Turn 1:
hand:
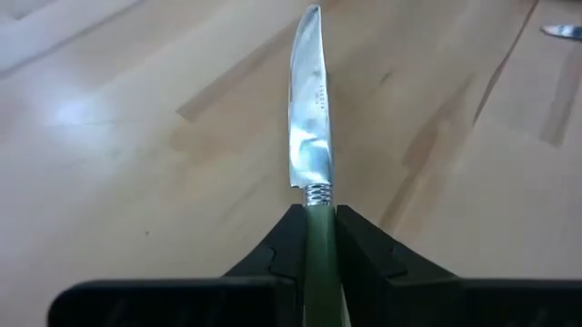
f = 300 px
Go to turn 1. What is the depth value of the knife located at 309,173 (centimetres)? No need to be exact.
Around 11 cm

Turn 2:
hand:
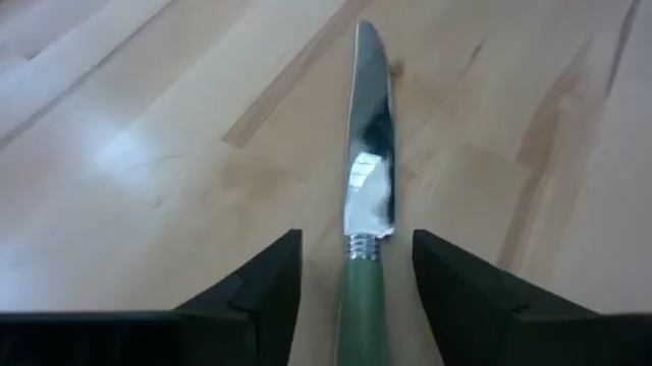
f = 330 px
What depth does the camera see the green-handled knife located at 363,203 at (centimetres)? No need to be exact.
Around 11 cm

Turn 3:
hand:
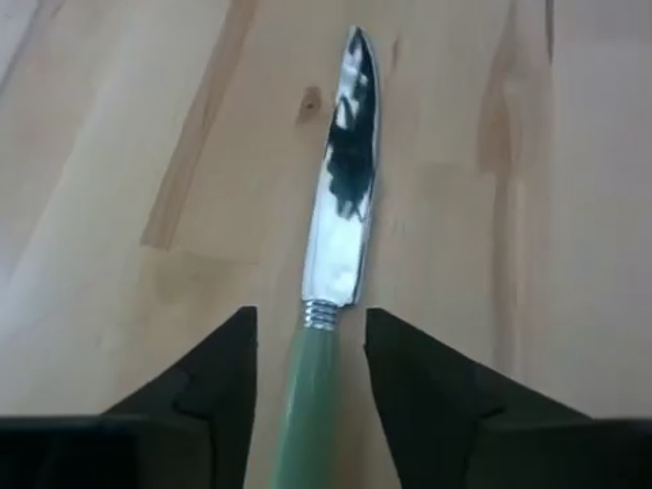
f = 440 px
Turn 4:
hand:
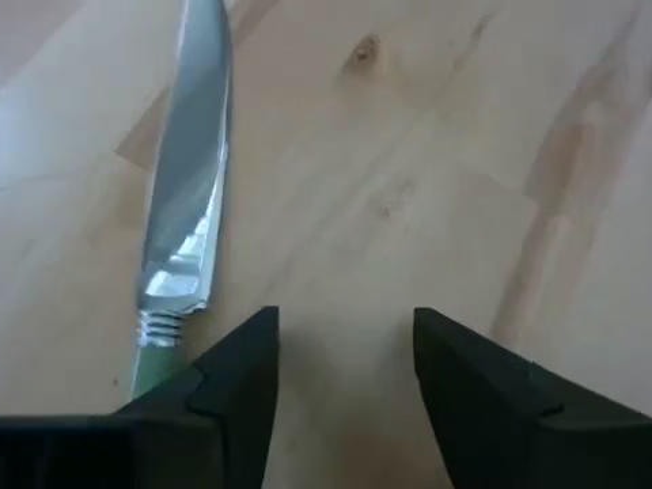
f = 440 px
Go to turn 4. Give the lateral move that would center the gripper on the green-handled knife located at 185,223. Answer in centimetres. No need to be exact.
4 cm left

